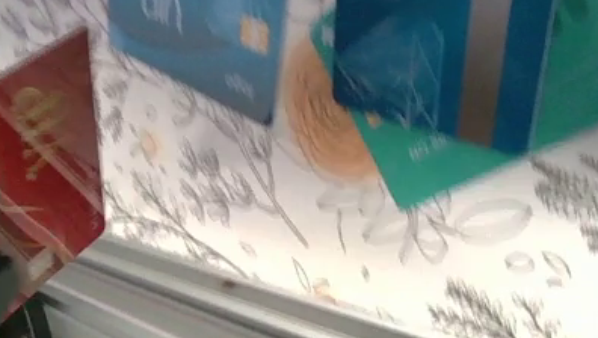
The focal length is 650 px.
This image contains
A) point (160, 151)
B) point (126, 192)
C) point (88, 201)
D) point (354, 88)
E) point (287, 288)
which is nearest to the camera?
point (354, 88)

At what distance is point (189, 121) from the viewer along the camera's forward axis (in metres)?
0.219

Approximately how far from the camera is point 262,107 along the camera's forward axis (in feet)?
0.629

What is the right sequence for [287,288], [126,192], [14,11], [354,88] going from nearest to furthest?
[354,88], [287,288], [126,192], [14,11]

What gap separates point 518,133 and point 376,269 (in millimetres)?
60

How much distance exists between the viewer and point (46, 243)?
18.1 centimetres

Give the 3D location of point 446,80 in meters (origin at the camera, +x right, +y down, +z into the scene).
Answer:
(0.033, -0.020, 0.147)

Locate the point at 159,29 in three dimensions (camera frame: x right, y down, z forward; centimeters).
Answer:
(-4.7, -4.7, 21.5)

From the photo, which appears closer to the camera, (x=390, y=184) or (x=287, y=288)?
(x=390, y=184)

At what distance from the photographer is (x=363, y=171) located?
0.173 meters

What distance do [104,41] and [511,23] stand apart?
0.523 feet

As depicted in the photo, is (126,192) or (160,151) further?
(126,192)

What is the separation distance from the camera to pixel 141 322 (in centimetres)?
28.4

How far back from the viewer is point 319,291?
0.200 metres

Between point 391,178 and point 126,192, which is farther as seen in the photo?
point 126,192

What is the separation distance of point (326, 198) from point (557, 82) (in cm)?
7.5

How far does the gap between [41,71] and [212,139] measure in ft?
0.241

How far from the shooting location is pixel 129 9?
0.732 ft

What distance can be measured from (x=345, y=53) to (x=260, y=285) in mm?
92

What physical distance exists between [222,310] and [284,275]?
0.043 meters

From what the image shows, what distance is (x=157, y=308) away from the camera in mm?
272

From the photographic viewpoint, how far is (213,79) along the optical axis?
20.3 cm

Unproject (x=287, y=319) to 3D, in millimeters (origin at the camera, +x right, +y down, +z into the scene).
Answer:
(-4, 50, 215)
